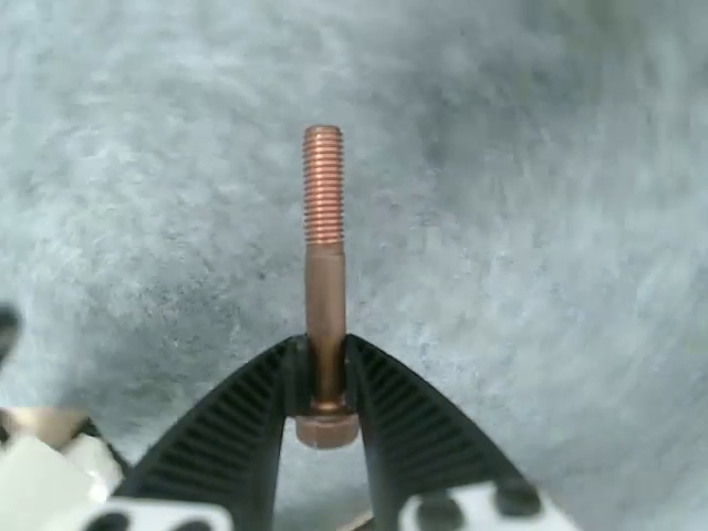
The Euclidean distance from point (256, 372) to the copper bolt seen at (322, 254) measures 3 centimetres.
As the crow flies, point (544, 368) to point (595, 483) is 9 centimetres.
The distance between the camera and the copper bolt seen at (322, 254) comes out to 12 centimetres.
